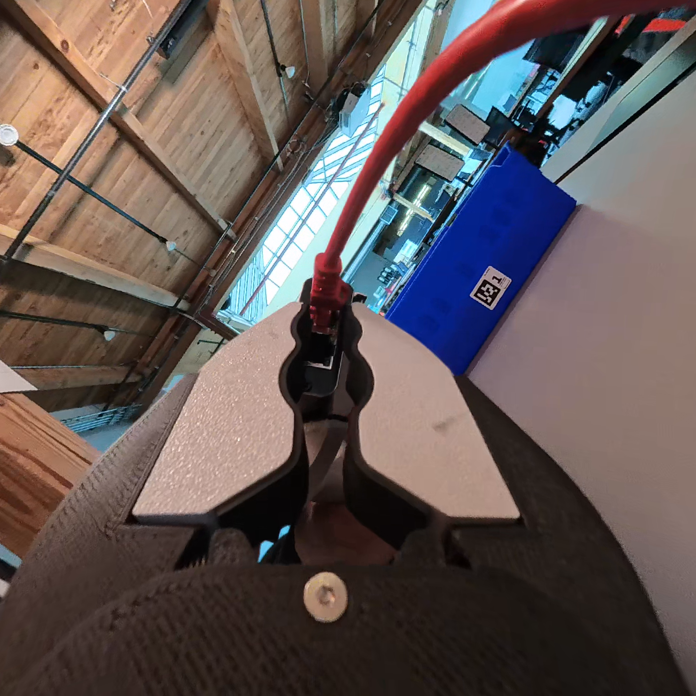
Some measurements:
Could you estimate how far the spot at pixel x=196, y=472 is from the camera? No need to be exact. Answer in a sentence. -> The range from the camera to the spot at pixel x=196, y=472 is 3 inches.
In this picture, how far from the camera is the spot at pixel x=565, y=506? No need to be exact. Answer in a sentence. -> By my estimate, the spot at pixel x=565, y=506 is 3 inches from the camera.
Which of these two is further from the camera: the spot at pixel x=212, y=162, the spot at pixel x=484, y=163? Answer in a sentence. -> As for the spot at pixel x=212, y=162 and the spot at pixel x=484, y=163, the farther away is the spot at pixel x=212, y=162.
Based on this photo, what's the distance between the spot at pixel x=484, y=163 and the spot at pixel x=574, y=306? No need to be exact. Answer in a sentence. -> From the spot at pixel x=484, y=163 to the spot at pixel x=574, y=306 it is 146 inches.
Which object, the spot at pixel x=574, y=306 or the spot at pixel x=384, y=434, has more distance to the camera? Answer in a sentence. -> Of the two, the spot at pixel x=574, y=306 and the spot at pixel x=384, y=434, the farther is the spot at pixel x=574, y=306.
